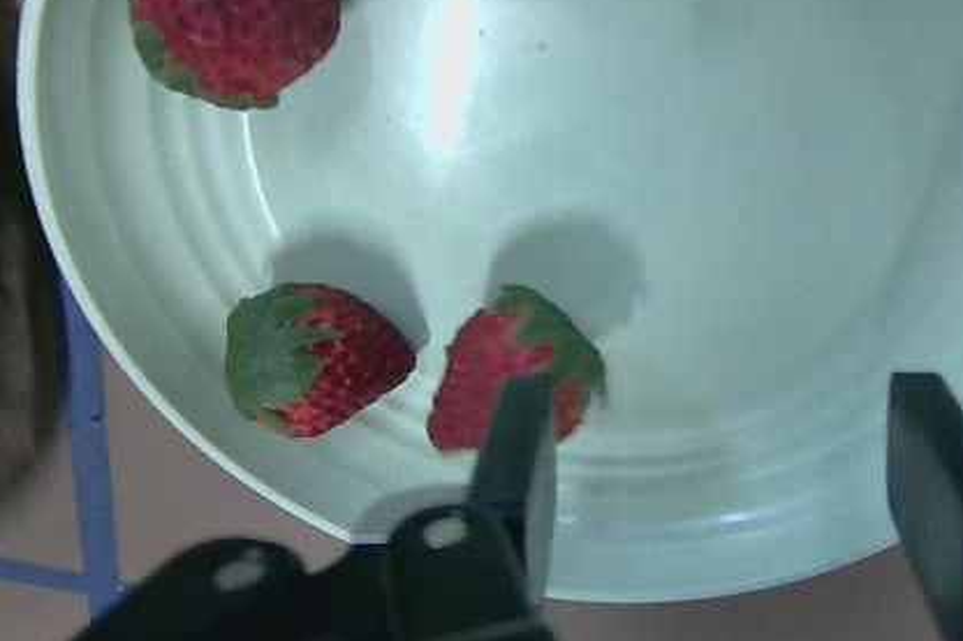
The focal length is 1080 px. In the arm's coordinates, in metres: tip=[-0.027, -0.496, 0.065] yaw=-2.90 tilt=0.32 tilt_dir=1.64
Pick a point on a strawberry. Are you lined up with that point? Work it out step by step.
Strawberry: pixel (234, 1)
Spot straight below the gripper: (726, 213)
Offset right in the picture ≈ -0.075 m
Offset up in the picture ≈ 0.055 m
Picture right, in the arm's axes = (cos(yaw), sin(yaw)) = (cos(-2.90), sin(-2.90)) = (-0.971, -0.239)
Picture up, in the arm's axes = (-sin(yaw), cos(yaw)) = (0.239, -0.971)
Move = offset right × picture right + offset up × picture up = -0.075 × (-0.971, -0.239) + 0.055 × (0.239, -0.971) = (0.086, -0.035) m
Target = tip + move = (-0.027, -0.496) + (0.086, -0.035) = (0.059, -0.531) m
Length of the move = √(0.086² + (-0.035)²) = 0.093 m
Lined up (within 0.02 m)? 0.093 ≥ 0.02, so no
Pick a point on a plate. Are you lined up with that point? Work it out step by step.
Plate: pixel (744, 47)
Spot straight below the gripper: (726, 213)
Offset right in the picture ≈ 0.004 m
Offset up in the picture ≈ 0.035 m
Picture right, in the arm's axes = (cos(yaw), sin(yaw)) = (cos(-2.90), sin(-2.90)) = (-0.971, -0.239)
Picture up, in the arm's axes = (-sin(yaw), cos(yaw)) = (0.239, -0.971)
Move = offset right × picture right + offset up × picture up = 0.004 × (-0.971, -0.239) + 0.035 × (0.239, -0.971) = (0.004, -0.035) m
Target = tip + move = (-0.027, -0.496) + (0.004, -0.035) = (-0.023, -0.531) m
Length of the move = √(0.004² + (-0.035)²) = 0.035 m
Lined up (within 0.02 m)? 0.035 ≥ 0.02, so no
